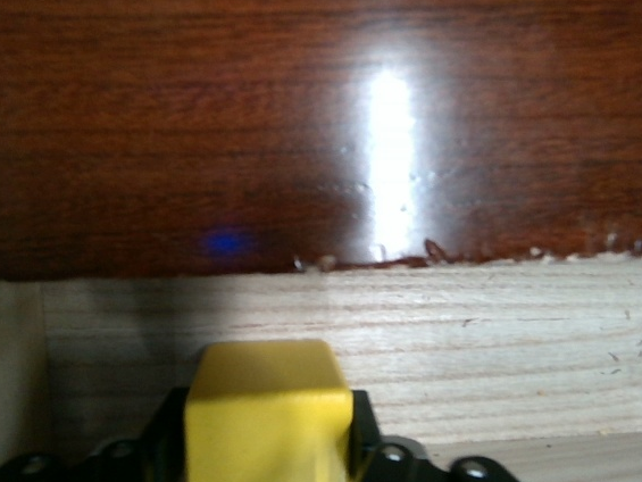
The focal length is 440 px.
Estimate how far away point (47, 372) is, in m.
0.17
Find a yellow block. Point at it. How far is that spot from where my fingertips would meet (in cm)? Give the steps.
Where the fingertips would meet: pixel (272, 413), depth ≈ 16.4 cm
Yellow block: pixel (269, 404), depth ≈ 12.7 cm
Forward = object depth - fingertip depth = 12.7 - 16.4 = -3.7 cm
Right of the fingertips ≈ 0.2 cm
Down from the fingertips ≈ -1.6 cm
Distance = sqrt(forward^2 + right^2 + down^2) = sqrt((-3.7)^2 + 0.2^2 + (-1.6)^2) = 4.0 cm
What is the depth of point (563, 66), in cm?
8.8
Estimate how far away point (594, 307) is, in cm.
19.0
